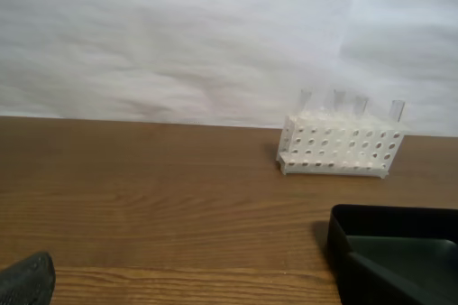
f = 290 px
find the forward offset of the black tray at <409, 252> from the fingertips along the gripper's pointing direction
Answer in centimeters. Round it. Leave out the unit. 20
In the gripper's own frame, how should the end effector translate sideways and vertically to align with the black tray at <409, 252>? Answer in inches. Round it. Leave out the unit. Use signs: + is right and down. (10, 7)
